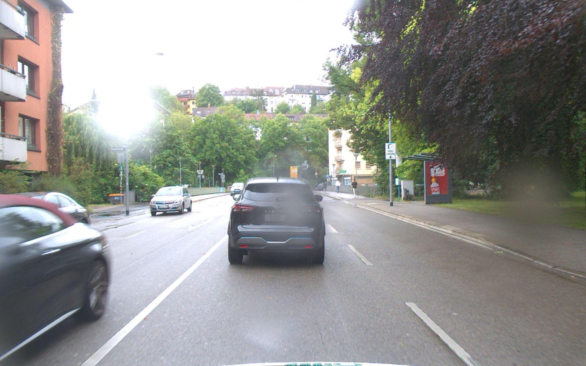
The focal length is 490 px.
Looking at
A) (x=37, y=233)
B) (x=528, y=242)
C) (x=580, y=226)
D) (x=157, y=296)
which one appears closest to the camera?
(x=37, y=233)

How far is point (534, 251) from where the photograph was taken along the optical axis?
1021cm

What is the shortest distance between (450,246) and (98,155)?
34636mm

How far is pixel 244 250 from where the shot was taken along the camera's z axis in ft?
27.7

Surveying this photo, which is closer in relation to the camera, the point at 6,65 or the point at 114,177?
the point at 6,65

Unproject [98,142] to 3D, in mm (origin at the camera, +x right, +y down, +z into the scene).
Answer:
(-15810, -2812, 39089)

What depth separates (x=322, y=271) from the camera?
8.59 meters

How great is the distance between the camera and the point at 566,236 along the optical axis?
1171cm

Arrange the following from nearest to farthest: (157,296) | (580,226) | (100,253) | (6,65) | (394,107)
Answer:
(100,253), (157,296), (580,226), (394,107), (6,65)

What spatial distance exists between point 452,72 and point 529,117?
10.4 feet

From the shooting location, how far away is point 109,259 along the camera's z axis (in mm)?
5736

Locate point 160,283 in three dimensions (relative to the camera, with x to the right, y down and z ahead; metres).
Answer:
(-2.12, 1.52, 7.57)

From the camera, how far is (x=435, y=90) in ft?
55.3

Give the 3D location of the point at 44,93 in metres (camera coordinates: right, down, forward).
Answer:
(-13.92, -4.53, 27.07)

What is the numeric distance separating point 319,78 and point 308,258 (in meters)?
35.2

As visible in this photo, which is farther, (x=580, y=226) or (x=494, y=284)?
(x=580, y=226)

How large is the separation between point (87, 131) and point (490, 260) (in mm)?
36317

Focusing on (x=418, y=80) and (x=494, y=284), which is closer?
(x=494, y=284)

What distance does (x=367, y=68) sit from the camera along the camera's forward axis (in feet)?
55.9

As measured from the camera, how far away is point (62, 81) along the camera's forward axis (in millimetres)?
28411

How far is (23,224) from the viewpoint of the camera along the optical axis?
5.07 metres

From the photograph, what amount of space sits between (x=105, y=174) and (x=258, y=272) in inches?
1387

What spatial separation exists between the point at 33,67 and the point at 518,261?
25983mm
